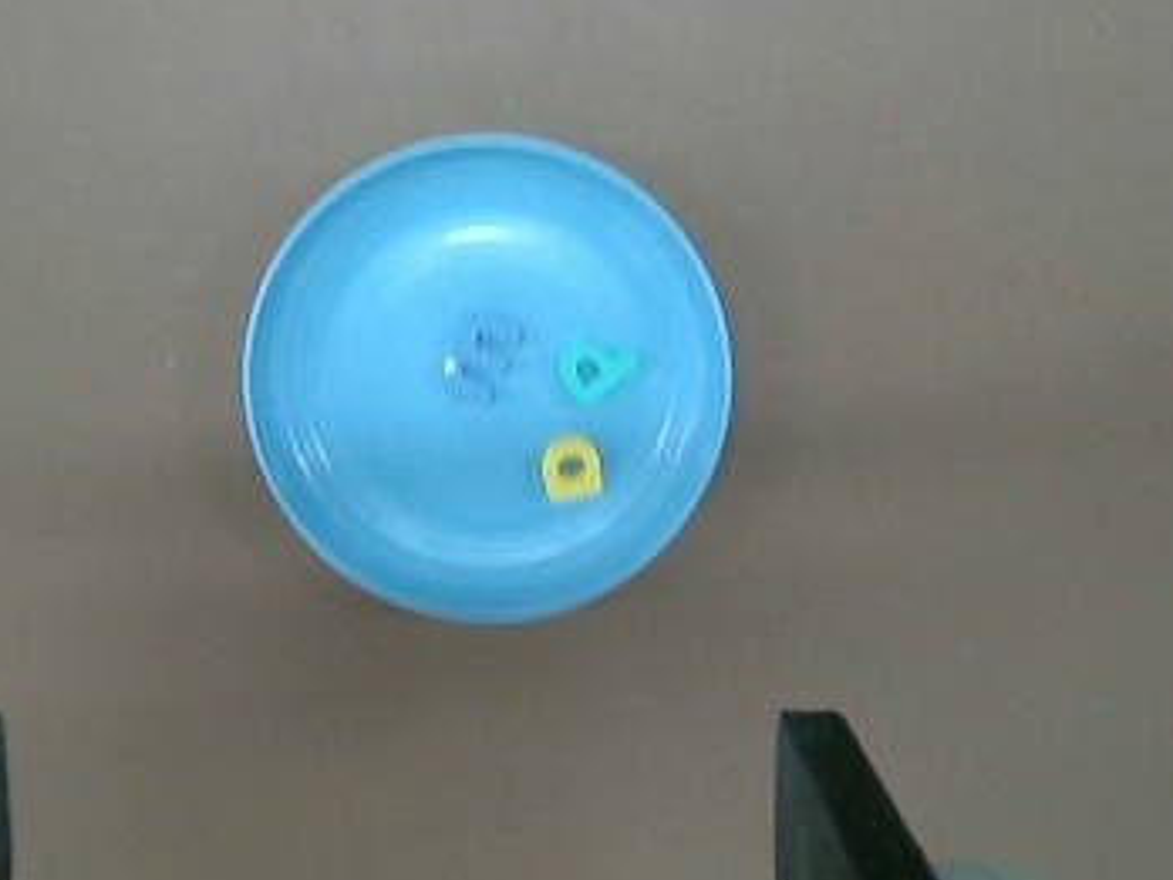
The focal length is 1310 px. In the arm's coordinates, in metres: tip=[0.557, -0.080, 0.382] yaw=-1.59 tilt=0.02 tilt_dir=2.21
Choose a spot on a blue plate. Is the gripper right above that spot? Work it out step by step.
Blue plate: at (487, 301)
Where the gripper would land: (467, 307)
Error right in the picture ≈ 0.008 m
Error up in the picture ≈ 0.002 m
Picture right, in the arm's axes = (cos(yaw), sin(yaw)) = (cos(-1.59), sin(-1.59)) = (-0.019, -1.000)
Picture up, in the arm's axes = (-sin(yaw), cos(yaw)) = (1.000, -0.019)
Move = error right · picture right + error up · picture up = 0.008 · (-0.019, -1.000) + 0.002 · (1.000, -0.019) = (0.002, -0.008) m
Goal = tip + move = (0.557, -0.080) + (0.002, -0.008) = (0.559, -0.088) m
Length of the move = √(0.002² + (-0.008)²) = 0.008 m
Lined up (within 0.02 m)? 0.008 < 0.02, so yes
